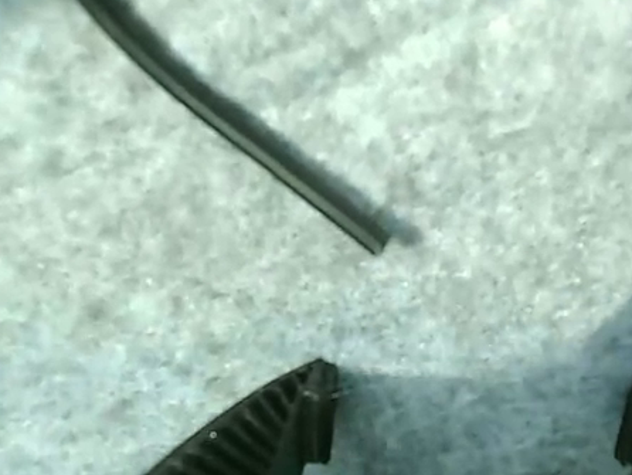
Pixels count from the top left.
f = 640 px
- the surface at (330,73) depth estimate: 9.0 centimetres.
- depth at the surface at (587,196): 9.2 centimetres.
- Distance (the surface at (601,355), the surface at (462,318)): 2.5 centimetres.
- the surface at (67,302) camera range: 10.9 centimetres.
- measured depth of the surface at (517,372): 10.6 centimetres.
